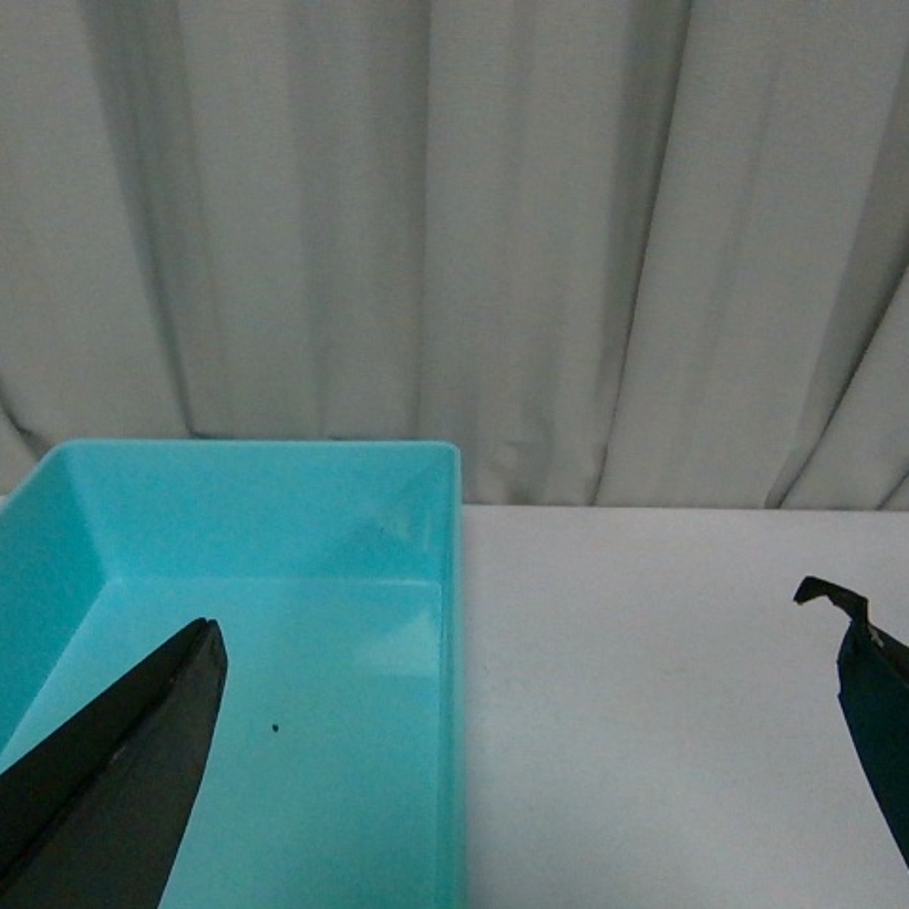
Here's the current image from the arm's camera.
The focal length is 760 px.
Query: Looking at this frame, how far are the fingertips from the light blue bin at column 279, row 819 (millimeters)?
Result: About 303 millimeters from the light blue bin at column 279, row 819.
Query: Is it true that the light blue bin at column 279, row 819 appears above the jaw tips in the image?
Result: No.
